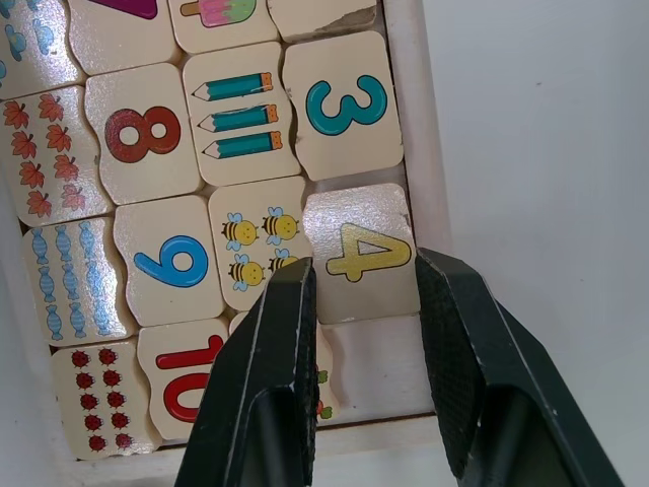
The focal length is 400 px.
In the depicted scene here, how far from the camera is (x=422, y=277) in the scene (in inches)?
3.70

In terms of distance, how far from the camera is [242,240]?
0.365 ft

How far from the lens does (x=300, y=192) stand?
10.9cm

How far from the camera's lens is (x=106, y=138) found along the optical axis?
0.109 m

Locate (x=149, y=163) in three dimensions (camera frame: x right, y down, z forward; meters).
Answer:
(-0.048, -0.021, 0.109)

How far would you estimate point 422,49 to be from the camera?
0.342 ft

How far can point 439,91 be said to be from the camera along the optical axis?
10.6 centimetres

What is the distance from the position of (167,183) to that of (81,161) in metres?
0.025

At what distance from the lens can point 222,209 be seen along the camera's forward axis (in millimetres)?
110

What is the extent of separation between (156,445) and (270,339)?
83 millimetres

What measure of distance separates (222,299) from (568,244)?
99 millimetres

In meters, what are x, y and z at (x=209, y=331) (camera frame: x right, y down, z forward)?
(-0.034, 0.026, 0.115)

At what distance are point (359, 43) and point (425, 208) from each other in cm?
4.7

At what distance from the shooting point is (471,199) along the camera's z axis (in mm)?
110

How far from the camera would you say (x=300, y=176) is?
0.357ft

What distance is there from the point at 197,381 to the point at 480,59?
0.120m

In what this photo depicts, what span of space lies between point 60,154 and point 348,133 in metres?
0.081

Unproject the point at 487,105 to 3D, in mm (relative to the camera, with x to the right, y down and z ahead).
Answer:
(44, -36, 107)
